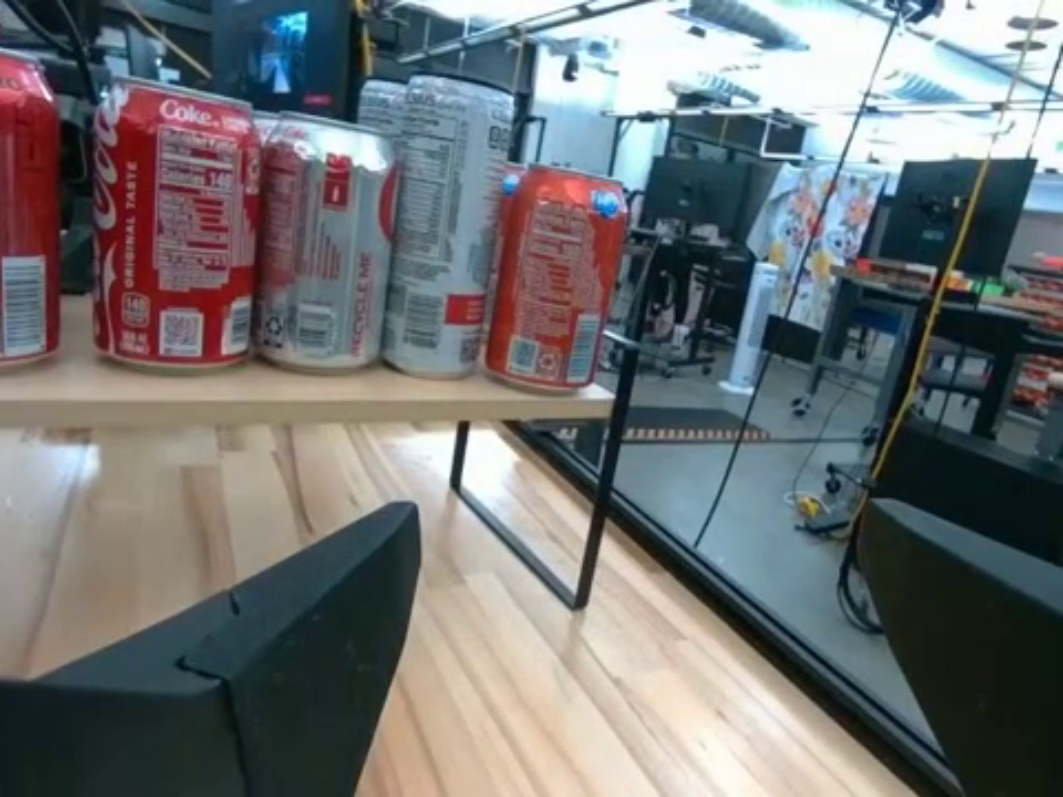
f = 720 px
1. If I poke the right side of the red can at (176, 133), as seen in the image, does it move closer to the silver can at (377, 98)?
no
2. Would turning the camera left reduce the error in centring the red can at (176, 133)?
yes
